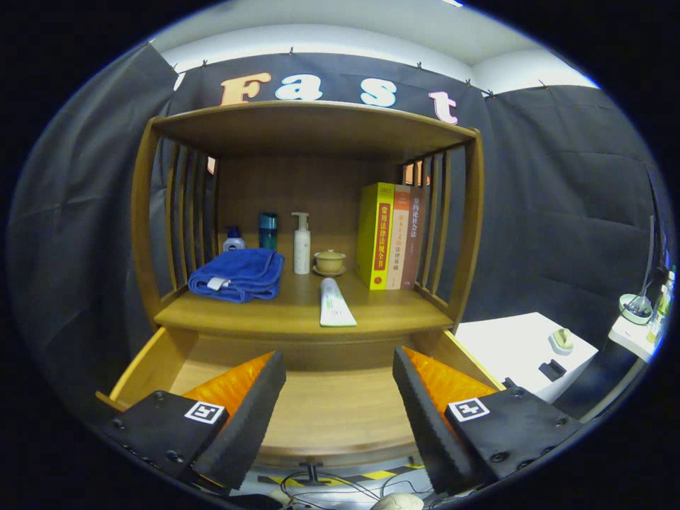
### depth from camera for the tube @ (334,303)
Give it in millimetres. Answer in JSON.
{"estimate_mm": 439}

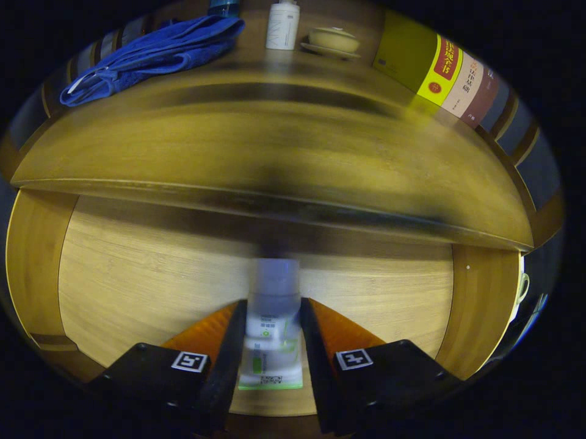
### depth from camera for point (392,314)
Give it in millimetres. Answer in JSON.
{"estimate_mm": 153}

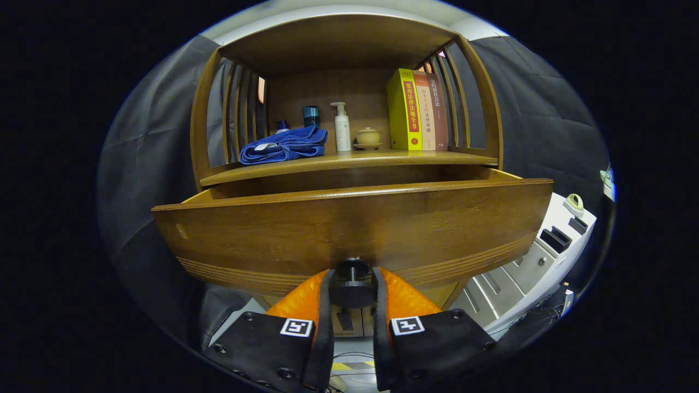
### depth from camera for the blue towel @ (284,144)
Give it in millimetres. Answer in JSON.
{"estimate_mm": 356}

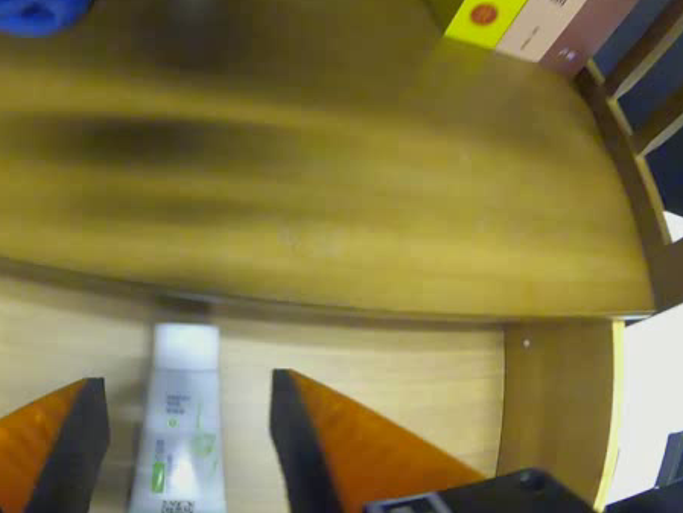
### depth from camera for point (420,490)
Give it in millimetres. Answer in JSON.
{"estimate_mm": 95}

